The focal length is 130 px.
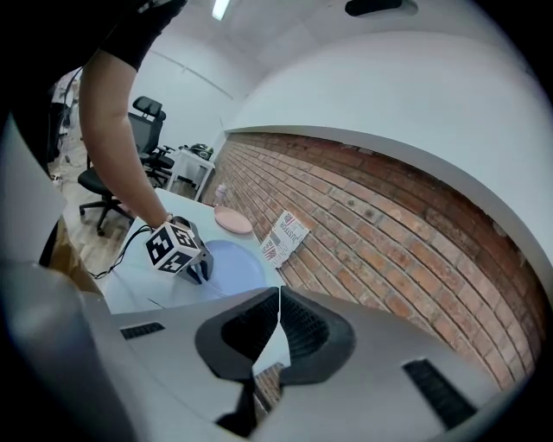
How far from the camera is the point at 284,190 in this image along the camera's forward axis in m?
0.793

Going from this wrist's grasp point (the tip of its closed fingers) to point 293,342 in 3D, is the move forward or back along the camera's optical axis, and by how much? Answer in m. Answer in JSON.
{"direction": "back", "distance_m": 0.025}

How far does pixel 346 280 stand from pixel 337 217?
0.260 m

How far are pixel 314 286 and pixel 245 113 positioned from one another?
2285 mm

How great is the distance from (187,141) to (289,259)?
10.868 feet

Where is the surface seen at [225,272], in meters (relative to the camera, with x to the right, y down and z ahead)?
(-0.189, 0.184, 0.433)

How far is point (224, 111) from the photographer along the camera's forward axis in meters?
2.325

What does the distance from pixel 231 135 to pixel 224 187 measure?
202.8 centimetres

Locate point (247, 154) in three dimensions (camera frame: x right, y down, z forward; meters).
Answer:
(-0.350, -0.776, 1.392)

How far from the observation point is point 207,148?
214.2 cm

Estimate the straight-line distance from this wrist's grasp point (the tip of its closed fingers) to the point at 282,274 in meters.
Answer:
0.573

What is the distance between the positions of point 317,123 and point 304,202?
409 mm

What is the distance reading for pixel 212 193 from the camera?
190.5 centimetres

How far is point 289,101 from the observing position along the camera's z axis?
80.9 centimetres

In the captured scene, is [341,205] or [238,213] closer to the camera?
[341,205]

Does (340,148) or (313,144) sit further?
(313,144)

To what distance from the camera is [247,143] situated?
1.506 metres

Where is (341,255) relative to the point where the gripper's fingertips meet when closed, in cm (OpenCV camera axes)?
(25.7, 8.3, 36.7)

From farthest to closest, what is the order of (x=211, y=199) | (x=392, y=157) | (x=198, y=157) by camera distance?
1. (x=198, y=157)
2. (x=211, y=199)
3. (x=392, y=157)

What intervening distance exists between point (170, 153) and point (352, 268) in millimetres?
3197

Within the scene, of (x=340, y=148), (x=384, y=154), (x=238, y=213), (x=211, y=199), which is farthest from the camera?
(x=211, y=199)

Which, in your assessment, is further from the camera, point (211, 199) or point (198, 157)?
point (198, 157)

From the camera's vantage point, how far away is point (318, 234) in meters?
0.567

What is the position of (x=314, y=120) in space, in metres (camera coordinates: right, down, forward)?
(0.192, -0.523, 0.566)

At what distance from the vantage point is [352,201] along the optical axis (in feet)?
1.632

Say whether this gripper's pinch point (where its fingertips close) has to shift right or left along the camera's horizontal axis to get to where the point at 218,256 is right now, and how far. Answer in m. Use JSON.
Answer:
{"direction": "left", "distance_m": 0.225}

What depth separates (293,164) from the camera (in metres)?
0.804
